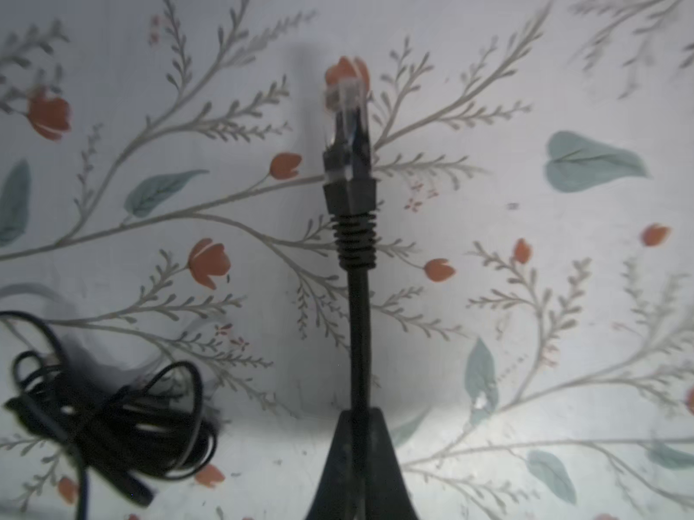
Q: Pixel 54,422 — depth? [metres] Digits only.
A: 0.102
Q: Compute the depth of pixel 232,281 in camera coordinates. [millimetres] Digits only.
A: 105
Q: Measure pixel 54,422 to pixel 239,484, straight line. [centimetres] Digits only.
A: 6.5
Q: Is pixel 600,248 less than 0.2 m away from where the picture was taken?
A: Yes.
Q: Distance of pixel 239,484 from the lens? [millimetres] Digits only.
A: 111
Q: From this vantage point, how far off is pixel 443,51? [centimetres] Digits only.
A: 9.3
